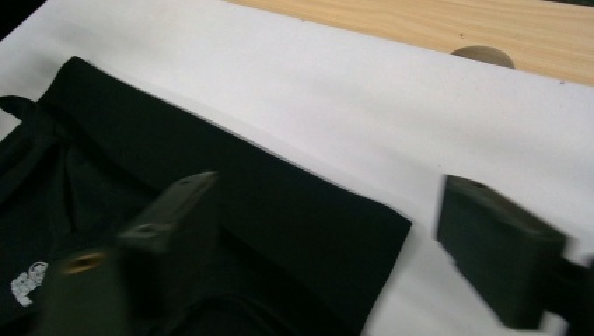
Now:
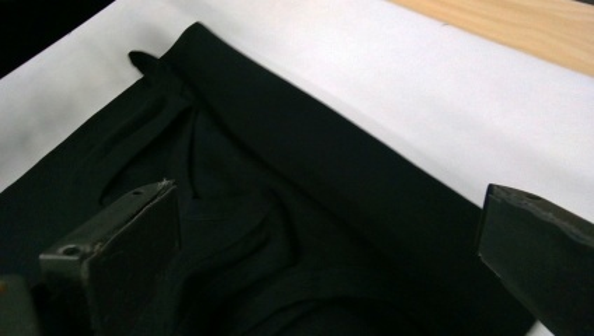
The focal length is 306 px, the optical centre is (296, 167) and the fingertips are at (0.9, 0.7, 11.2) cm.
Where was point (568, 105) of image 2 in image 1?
[407, 76]
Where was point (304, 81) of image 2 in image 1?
[180, 98]
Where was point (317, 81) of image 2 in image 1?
[193, 95]
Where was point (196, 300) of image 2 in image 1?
out of view
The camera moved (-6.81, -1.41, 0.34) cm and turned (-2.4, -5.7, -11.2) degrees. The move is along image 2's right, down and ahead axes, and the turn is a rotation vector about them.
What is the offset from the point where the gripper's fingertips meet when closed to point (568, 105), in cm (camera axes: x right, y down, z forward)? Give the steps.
In image 1: (407, 76)
Lens distortion: small
Corrected for the turn = (407, 76) rotated by (2.4, 5.7, 11.2) degrees = (462, 85)
Shift in x = 462 - 568 = -106 px
Pixels from centre = 462 - 296 = 166 px
Depth = (focal length * move right - pixels from centre * move ahead) / shift = (306 * (-6.81) - 166 * 0.34) / (-106) = (-2083.86 - 56.44) / (-106) = -2140.3 / (-106) = 20.2 cm
Right of the camera ~ 18.1 cm
Down from the camera ~ -4.2 cm
From the fingertips = (right, down, depth) - fingertips = (18.1, -4.2, 20.2) - (0.9, 0.7, 11.2) = (17.2, -4.9, 9.0) cm
Between the fingers? no
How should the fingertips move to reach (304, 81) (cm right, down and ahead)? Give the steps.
In image 1: (180, 98)
Lens distortion: small
Corrected for the turn = (180, 98) rotated by (2.4, 5.7, 11.2) degrees = (229, 69)
Shift in x = 229 - 304 = -75 px
Pixels from centre = 229 - 296 = -67 px
Depth = (focal length * move right - pixels from centre * move ahead) / shift = (306 * (-6.81) - (-67) * 0.34) / (-75) = (-2083.86 - (-22.78)) / (-75) = -2061.08 / (-75) = 27.5 cm
Right of the camera = (x - centre x) * depth / focal length = (304 - 296) * 27.5 / 306 = 0.7 cm
Down from the camera = (y - centre y) * depth / focal length = (81 - 167) * 27.5 / 306 = -7.7 cm
From the fingertips = (right, down, depth) - fingertips = (0.7, -7.7, 27.5) - (0.9, 0.7, 11.2) = (-0.2, -8.4, 16.3) cm
Between the fingers? no
